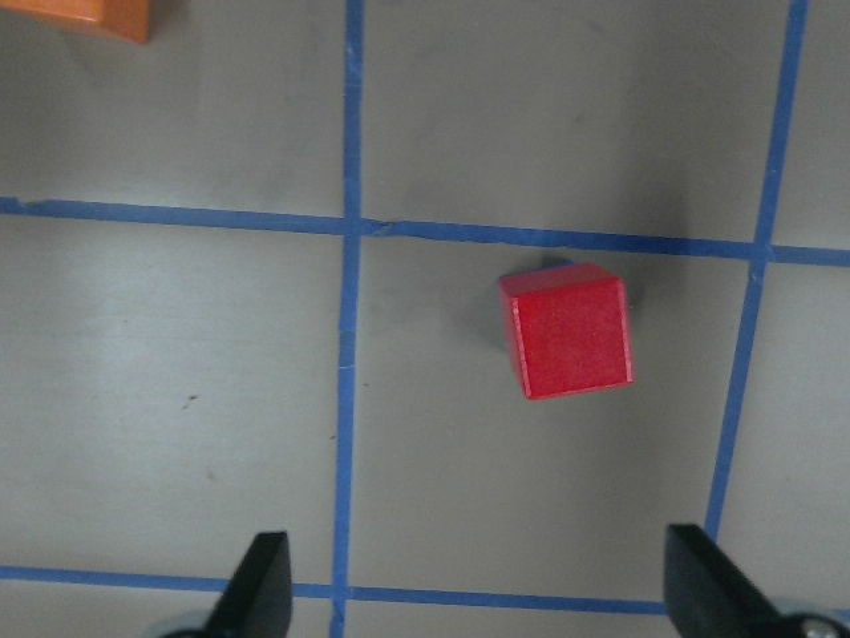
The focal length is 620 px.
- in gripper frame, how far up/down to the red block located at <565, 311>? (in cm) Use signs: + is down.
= -4.9
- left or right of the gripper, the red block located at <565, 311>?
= right
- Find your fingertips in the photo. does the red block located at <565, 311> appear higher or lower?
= higher
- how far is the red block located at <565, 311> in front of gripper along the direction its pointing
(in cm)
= 11.5
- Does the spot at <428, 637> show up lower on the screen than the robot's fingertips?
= yes
